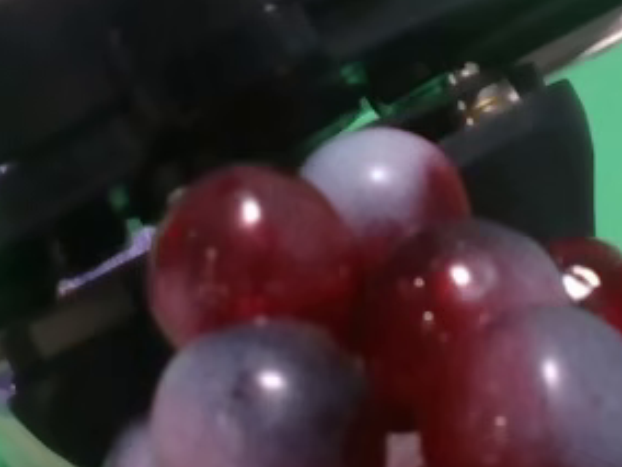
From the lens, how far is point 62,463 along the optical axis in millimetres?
318

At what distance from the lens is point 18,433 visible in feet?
0.971

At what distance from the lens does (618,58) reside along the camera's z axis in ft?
1.416

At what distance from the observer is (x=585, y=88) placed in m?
0.426

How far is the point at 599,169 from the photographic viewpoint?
41.6 cm

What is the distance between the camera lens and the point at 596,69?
16.90 inches
